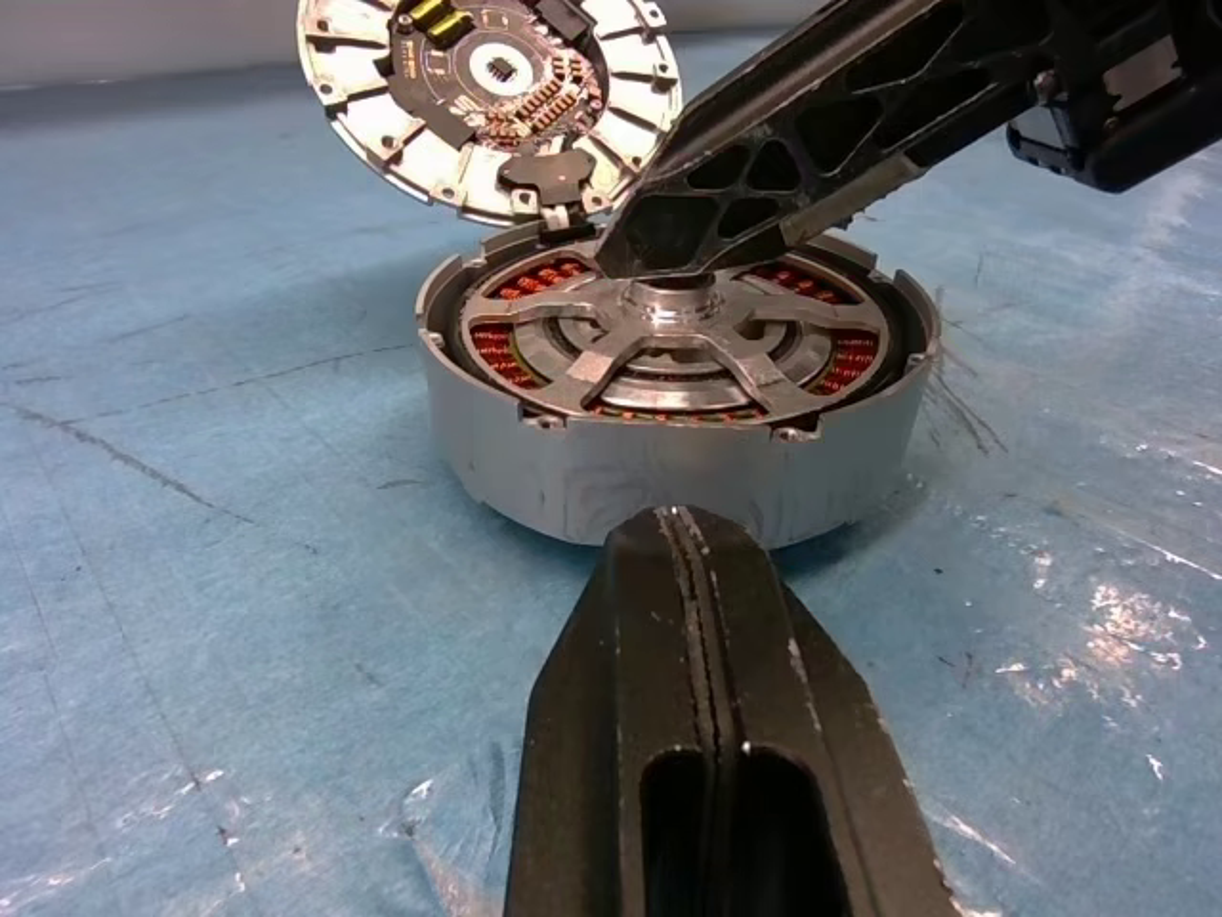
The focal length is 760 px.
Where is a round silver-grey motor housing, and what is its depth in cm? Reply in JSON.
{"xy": [753, 396], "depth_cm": 12.1}
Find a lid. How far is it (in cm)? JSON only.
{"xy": [503, 109], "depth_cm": 18.8}
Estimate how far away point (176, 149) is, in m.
0.353
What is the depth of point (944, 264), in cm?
24.6
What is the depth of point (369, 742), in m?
0.102
